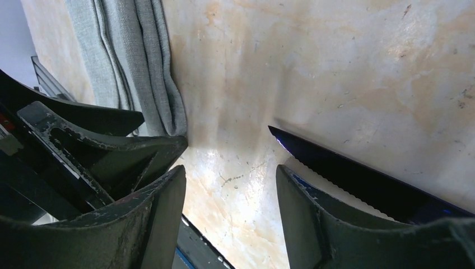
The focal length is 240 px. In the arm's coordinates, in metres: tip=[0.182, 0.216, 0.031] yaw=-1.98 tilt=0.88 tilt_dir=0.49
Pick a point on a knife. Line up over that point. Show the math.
Knife: at (414, 207)
Going straight down, the gripper lands at: (254, 157)
Error right in the image ≈ 0.090 m
Error up in the image ≈ 0.008 m (measured parallel to the ground, though from here the point appears below the landing spot)
Image right, in the arm's axes = (cos(yaw), sin(yaw)) = (cos(-1.98), sin(-1.98)) = (-0.398, -0.917)
Image up, in the arm's axes = (-sin(yaw), cos(yaw)) = (0.917, -0.398)
Move = error right × image right + error up × image up = 0.090 × (-0.398, -0.917) + 0.008 × (0.917, -0.398) = (-0.028, -0.086) m
Goal = tip + move = (0.182, 0.216) + (-0.028, -0.086) = (0.154, 0.130) m
Distance to move = √((-0.028)² + (-0.086)²) = 0.090 m
Lined up before moving (within 0.02 m)? 0.090 ≥ 0.02, so no
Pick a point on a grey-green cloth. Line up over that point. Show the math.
Grey-green cloth: at (140, 87)
Going straight down, the gripper lands at: (254, 157)
Error right in the image ≈ -0.105 m
Error up in the image ≈ 0.037 m
Image right, in the arm's axes = (cos(yaw), sin(yaw)) = (cos(-1.98), sin(-1.98)) = (-0.398, -0.917)
Image up, in the arm's axes = (-sin(yaw), cos(yaw)) = (0.917, -0.398)
Move = error right × image right + error up × image up = -0.105 × (-0.398, -0.917) + 0.037 × (0.917, -0.398) = (0.076, 0.082) m
Goal = tip + move = (0.182, 0.216) + (0.076, 0.082) = (0.258, 0.298) m
Distance to move = √(0.076² + 0.082²) = 0.112 m
Lined up before moving (within 0.02 m)? 0.112 ≥ 0.02, so no
